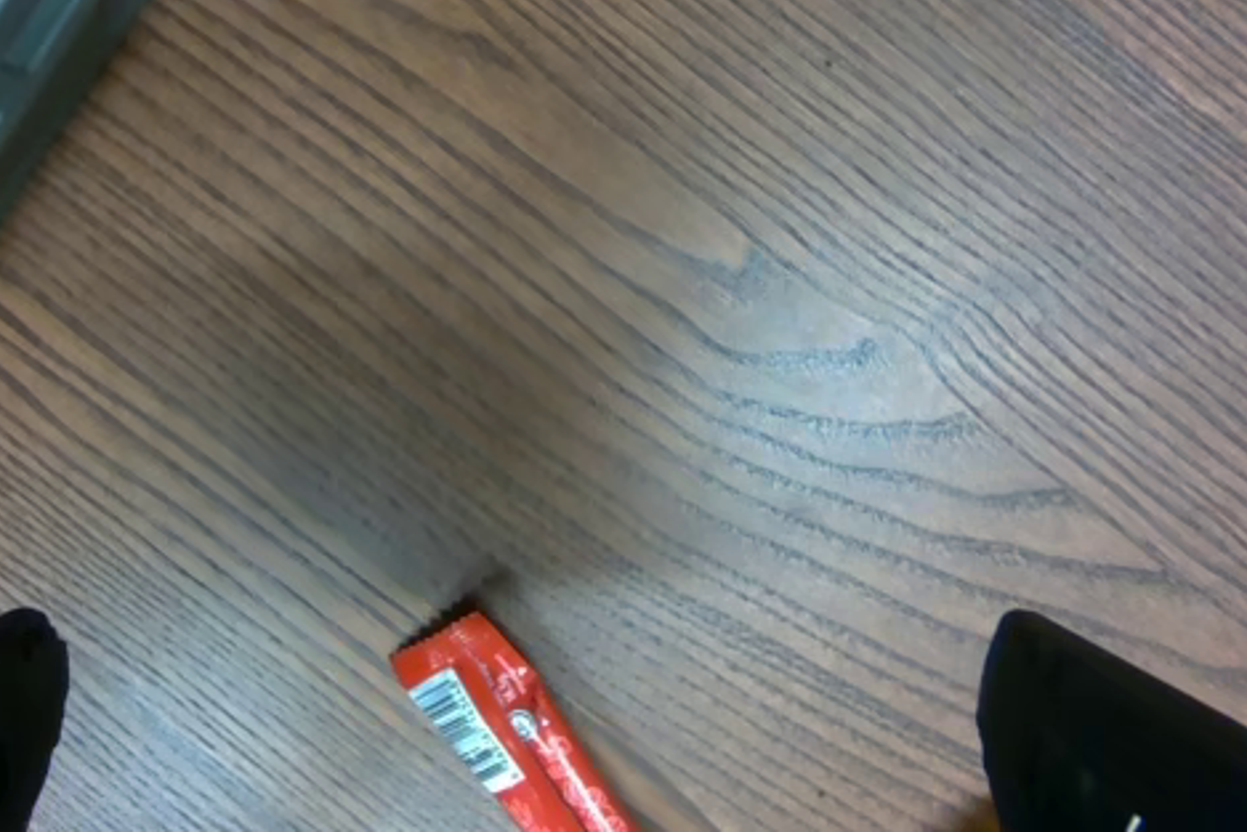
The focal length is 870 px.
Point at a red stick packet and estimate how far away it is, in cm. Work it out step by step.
Pixel: (469, 676)
Edge pixels: (474, 772), (553, 708)
Span in the image = √((553 − 474)² + (772 − 708)²) = 102 px
Physical span ≈ 2.6 cm
Distance = focal length × physical span / span in the image = 870 × 2.6 / 102 = 22.2 cm
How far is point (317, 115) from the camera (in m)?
0.218
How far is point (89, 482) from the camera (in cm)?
22.8
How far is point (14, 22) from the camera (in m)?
0.167
